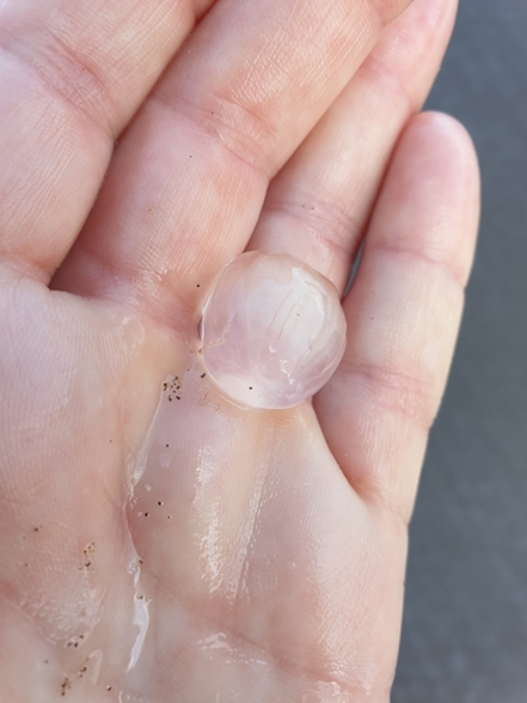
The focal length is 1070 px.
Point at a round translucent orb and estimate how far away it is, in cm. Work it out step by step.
Position in the image: (271, 331)
Edge pixels: (270, 408), (273, 255)
Size in the image = √((273 - 270)² + (408 - 255)²) = 153 px
Physical size ≈ 2.2 cm
Distance from the camera = focal length × physical size / size in the image = 1070 × 2.2 / 153 = 15.4 cm
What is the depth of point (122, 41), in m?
0.153
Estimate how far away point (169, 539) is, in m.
0.148
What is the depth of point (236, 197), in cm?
16.2
